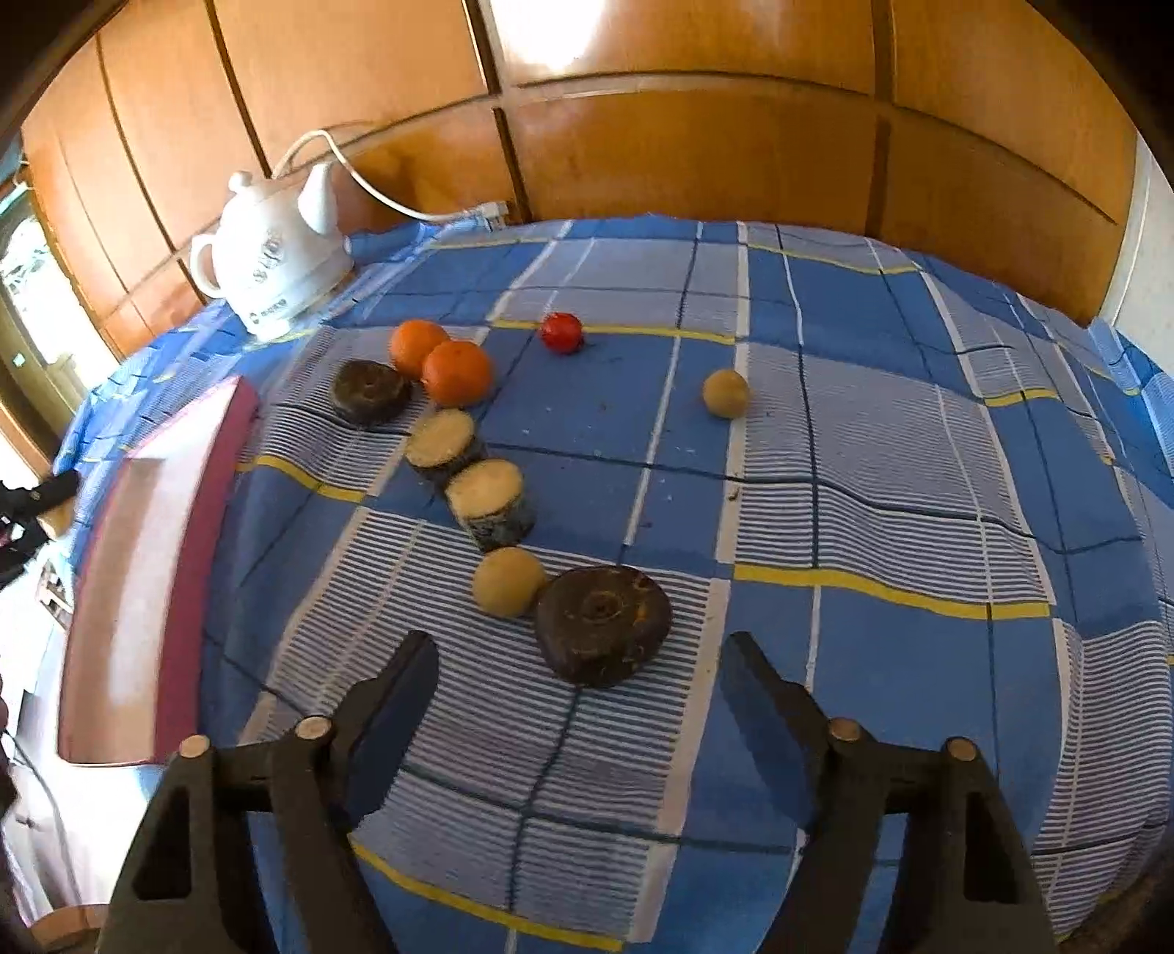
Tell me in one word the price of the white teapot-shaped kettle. Unknown
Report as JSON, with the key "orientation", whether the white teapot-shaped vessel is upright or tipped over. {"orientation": "upright"}
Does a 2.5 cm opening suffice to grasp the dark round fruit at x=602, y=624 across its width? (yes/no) no
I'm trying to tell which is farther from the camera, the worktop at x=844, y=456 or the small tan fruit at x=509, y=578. the worktop
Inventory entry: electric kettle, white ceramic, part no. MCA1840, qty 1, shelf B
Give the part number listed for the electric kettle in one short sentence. The part number listed is MCA1840.
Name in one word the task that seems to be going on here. Sorting
